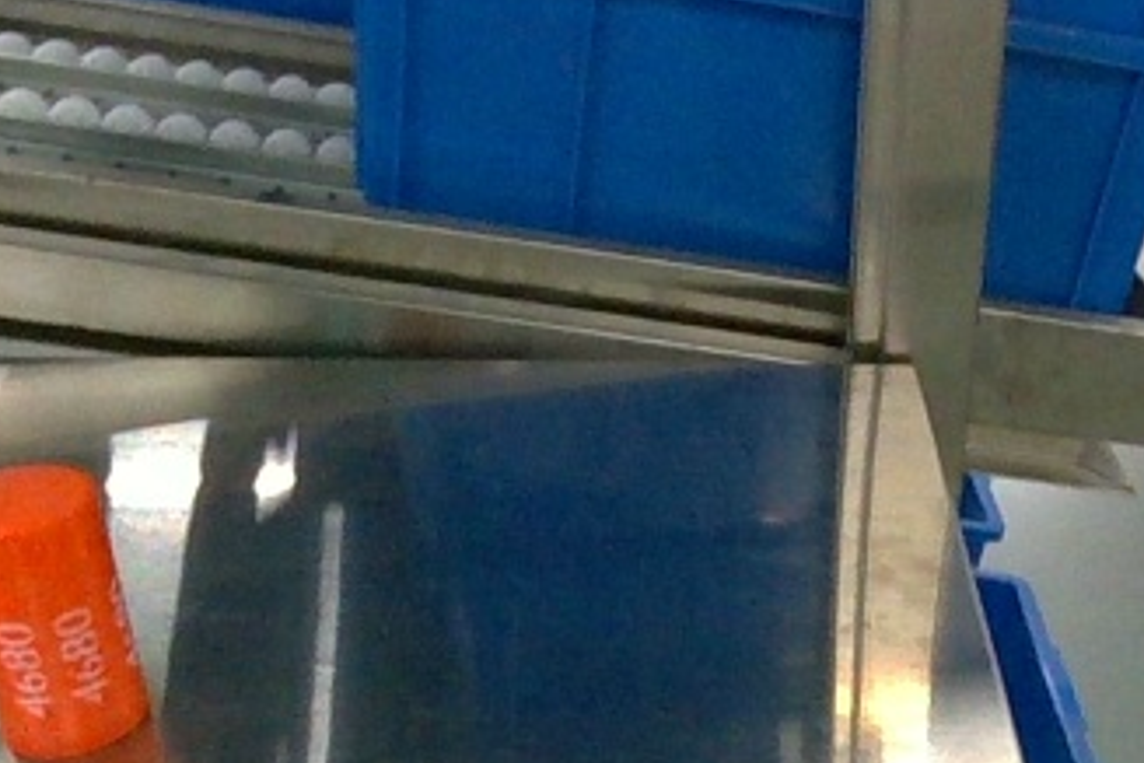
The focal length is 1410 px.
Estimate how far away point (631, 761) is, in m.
0.448
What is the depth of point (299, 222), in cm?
76.3
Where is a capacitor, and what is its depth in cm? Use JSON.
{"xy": [47, 607], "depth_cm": 41.9}
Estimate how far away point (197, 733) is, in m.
0.458
